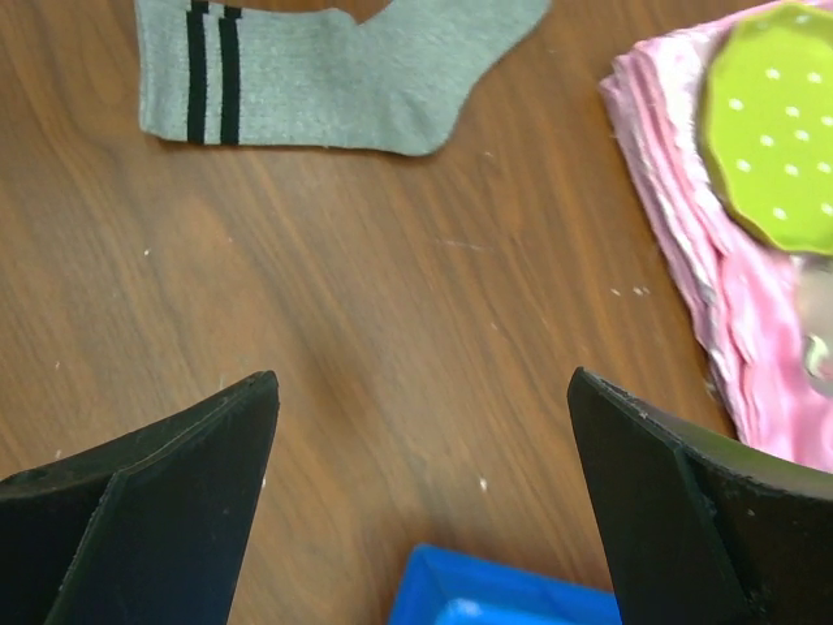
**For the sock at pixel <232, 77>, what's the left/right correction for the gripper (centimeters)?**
About 11.7 centimeters to the left.

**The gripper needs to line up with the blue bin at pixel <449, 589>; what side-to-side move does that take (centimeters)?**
It's 1.3 centimeters to the right.

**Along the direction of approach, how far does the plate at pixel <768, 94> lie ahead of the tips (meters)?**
Roughly 0.312 meters ahead of the tips.

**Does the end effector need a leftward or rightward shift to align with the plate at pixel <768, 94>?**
Right, I think.

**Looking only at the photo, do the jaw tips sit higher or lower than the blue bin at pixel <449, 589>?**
The jaw tips are higher in the photo.

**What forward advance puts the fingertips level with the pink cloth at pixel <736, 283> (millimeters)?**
170 millimeters.

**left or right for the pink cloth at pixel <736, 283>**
It's right for the pink cloth at pixel <736, 283>.

